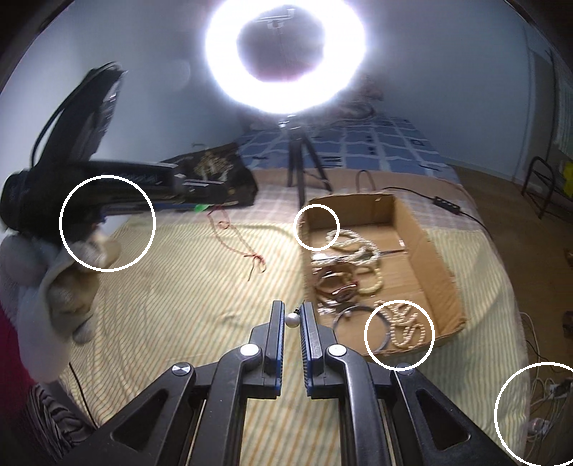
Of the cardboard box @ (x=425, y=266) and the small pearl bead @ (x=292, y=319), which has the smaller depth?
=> small pearl bead
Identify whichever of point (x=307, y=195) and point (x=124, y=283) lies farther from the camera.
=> point (x=307, y=195)
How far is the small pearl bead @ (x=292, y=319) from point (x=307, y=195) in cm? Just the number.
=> 41.0
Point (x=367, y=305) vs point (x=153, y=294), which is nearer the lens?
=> point (x=367, y=305)
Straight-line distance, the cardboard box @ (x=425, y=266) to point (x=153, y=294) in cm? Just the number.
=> 44.7
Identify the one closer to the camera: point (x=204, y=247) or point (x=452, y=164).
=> point (x=204, y=247)
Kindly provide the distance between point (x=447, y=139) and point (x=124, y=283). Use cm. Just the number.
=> 199.8
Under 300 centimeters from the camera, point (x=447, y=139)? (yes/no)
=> Yes.
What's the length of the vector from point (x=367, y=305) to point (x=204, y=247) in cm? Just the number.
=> 31.1
